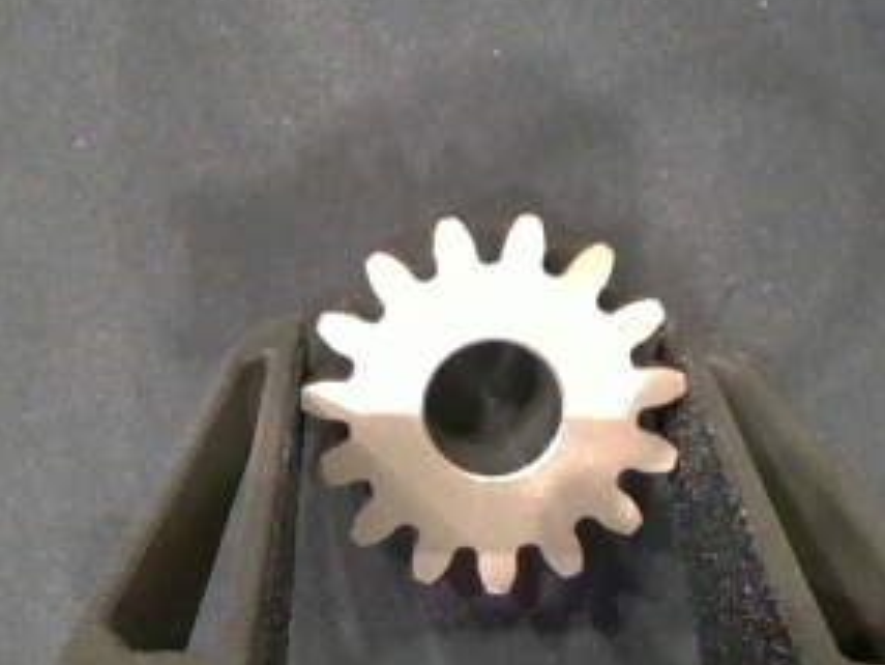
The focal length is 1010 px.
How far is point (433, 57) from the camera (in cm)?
12.8
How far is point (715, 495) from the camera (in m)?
0.100
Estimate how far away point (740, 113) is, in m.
0.130
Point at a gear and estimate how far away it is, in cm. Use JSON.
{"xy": [495, 399], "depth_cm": 13.0}
